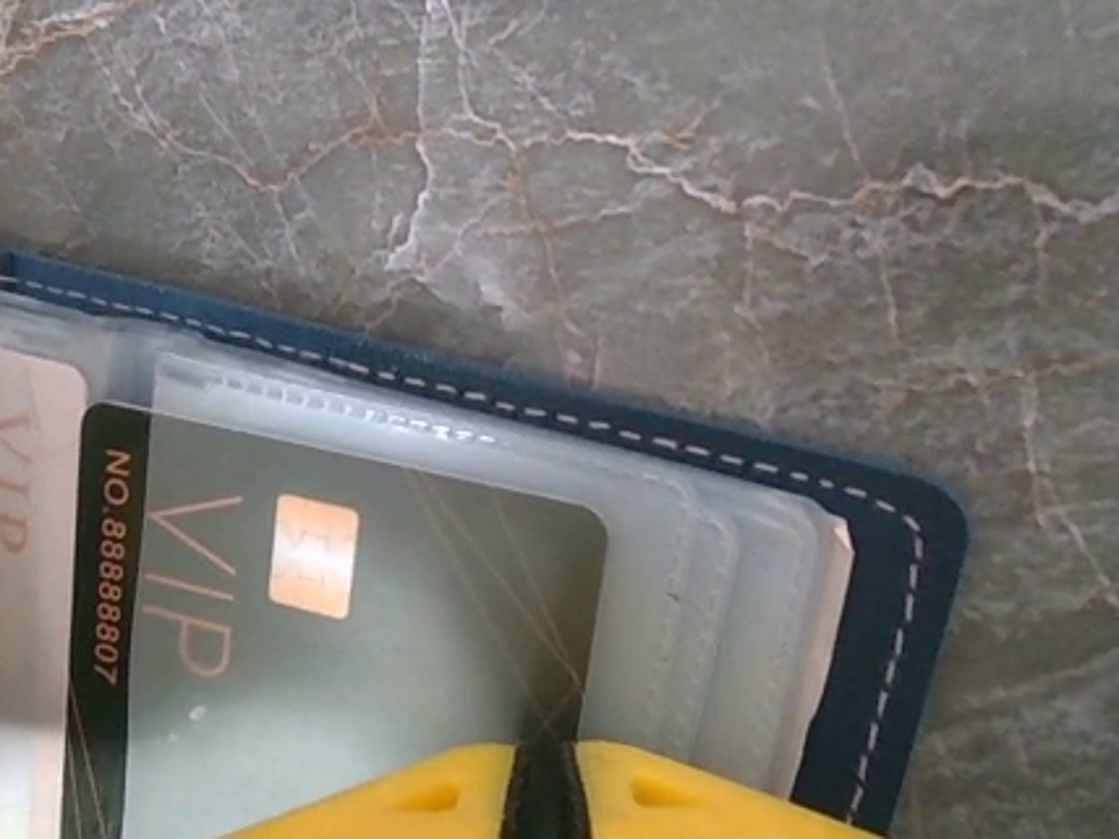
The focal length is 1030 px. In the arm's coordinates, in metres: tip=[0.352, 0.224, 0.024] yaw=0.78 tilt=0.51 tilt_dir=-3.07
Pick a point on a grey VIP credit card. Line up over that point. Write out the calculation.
Grey VIP credit card: at (301, 618)
Where the gripper would land: (560, 774)
Gap right in the picture ≈ -0.026 m
Gap up in the picture ≈ 0.013 m
Picture right, in the arm's axes = (cos(yaw), sin(yaw)) = (cos(0.78), sin(0.78)) = (0.711, 0.703)
Picture up, in the arm's axes = (-sin(yaw), cos(yaw)) = (-0.703, 0.711)
Move = gap right × picture right + gap up × picture up = -0.026 × (0.711, 0.703) + 0.013 × (-0.703, 0.711) = (-0.028, -0.009) m
New position = tip + move = (0.352, 0.224) + (-0.028, -0.009) = (0.324, 0.215) m
Length of the move = √((-0.028)² + (-0.009)²) = 0.029 m
Lined up already (within 0.02 m)? 0.029 ≥ 0.02, so no
